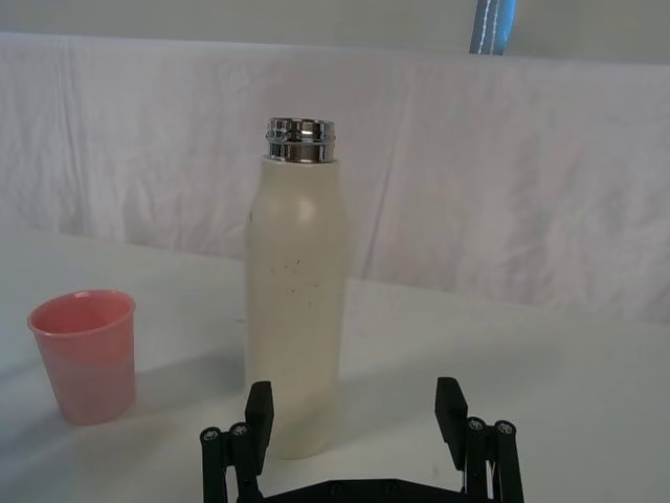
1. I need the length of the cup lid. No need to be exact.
10 cm
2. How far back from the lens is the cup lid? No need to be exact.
28 cm
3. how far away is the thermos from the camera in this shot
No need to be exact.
25 cm
